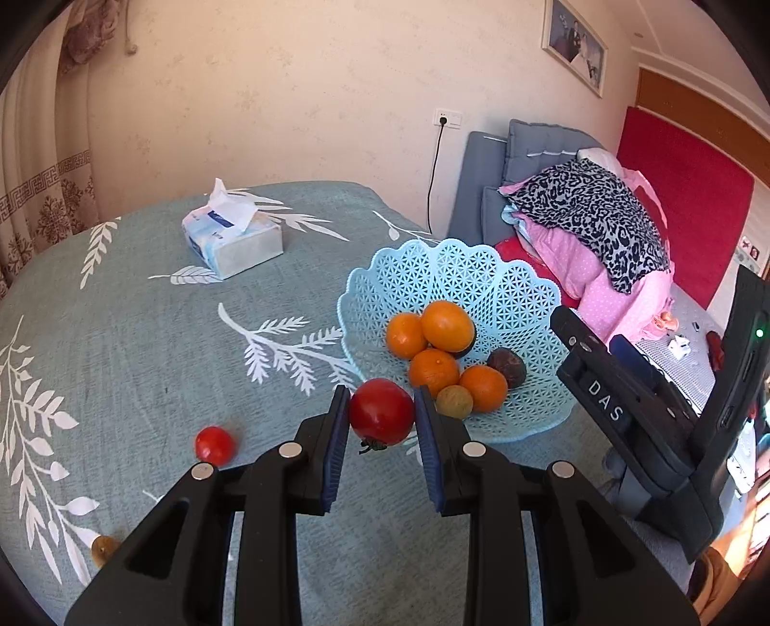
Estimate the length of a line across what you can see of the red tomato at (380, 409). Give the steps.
Real span ≈ 2.9 cm
Edge pixels: (370, 379), (392, 445)
Apparent span = √((392 - 370)² + (445 - 379)²) = 70 px
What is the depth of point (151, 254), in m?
0.320
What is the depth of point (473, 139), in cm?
129.8
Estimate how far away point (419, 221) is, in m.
1.527
